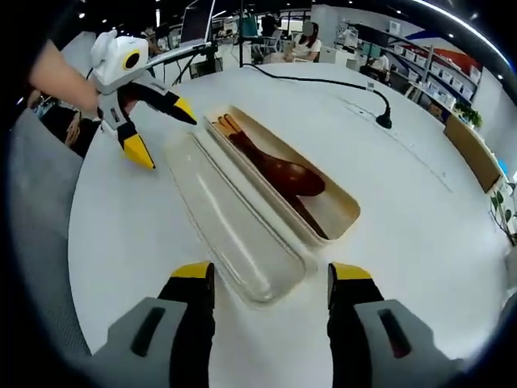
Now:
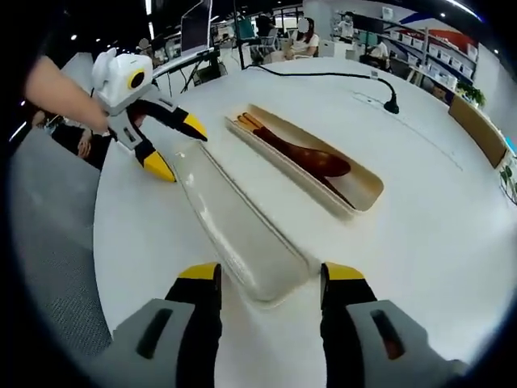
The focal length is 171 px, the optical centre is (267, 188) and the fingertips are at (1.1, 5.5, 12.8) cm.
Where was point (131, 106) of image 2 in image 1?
[123, 87]
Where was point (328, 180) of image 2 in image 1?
[299, 199]
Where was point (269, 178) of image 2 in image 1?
[244, 184]
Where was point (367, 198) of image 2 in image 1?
[341, 221]
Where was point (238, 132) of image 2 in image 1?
[215, 134]
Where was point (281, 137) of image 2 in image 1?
[256, 145]
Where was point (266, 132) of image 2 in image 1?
[243, 137]
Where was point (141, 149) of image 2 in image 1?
[124, 131]
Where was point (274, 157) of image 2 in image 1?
[244, 167]
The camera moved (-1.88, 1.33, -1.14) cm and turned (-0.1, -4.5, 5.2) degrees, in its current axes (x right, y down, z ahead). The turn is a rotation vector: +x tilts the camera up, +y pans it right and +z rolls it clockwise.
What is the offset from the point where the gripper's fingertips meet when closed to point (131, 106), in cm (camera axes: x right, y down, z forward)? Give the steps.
In image 1: (123, 87)
Lens distortion: too large to triangulate
Depth by eye ≈ 16.2 cm
Right of the camera ≈ -19.1 cm
Down from the camera ≈ -11.5 cm
From the fingertips = (right, down, depth) - fingertips = (-19.1, -11.5, 16.2) - (1.1, 5.5, 12.8) = (-20.2, -17.0, 3.4) cm
Between the fingers? no
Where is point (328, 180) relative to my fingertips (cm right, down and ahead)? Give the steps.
In image 1: (299, 199)
Lens distortion: too large to triangulate
Depth by eye ≈ 16.1 cm
Right of the camera ≈ 6.0 cm
Down from the camera ≈ -0.8 cm
From the fingertips = (right, down, depth) - fingertips = (6.0, -0.8, 16.1) - (1.1, 5.5, 12.8) = (4.9, -6.3, 3.3) cm
Between the fingers? no
